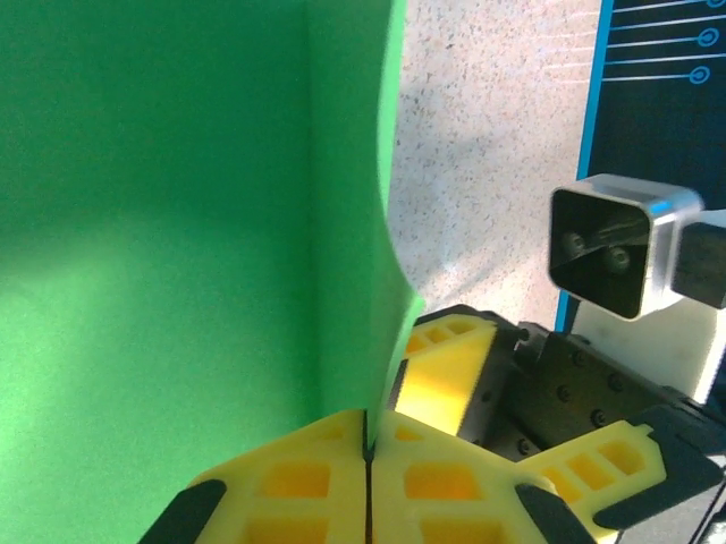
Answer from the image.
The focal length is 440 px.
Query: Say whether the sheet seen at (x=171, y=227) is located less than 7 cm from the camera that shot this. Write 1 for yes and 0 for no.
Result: 0
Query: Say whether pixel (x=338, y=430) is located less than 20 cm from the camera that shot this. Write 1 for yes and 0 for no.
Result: 1
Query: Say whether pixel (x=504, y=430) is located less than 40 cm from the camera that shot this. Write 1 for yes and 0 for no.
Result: 1
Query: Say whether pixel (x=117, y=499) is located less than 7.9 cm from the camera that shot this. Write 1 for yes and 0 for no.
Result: 0
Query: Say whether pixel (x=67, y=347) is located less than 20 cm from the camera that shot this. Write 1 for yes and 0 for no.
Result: 1
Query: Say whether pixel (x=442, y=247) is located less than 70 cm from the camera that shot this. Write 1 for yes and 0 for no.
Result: 1
